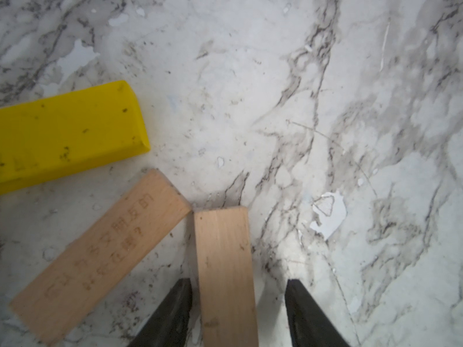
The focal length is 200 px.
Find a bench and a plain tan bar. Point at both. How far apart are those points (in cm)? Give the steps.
Bench: at (377, 119), depth ≈ 11.7 cm
Plain tan bar: at (224, 270), depth ≈ 8.3 cm
Gap across the image ≈ 11.4 cm
Depth gap = 11.7 − 8.3 = 3.4 cm
Straight-line distance = √(gap across the image² + depth gap²) = √(11.4² + 3.4²) = 11.9 cm
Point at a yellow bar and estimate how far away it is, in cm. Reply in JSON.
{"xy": [46, 137], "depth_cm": 8.0}
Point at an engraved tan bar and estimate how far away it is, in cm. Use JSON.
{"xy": [107, 255], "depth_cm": 8.1}
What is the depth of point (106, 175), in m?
0.095
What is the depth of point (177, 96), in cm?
10.2
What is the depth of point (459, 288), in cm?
11.8
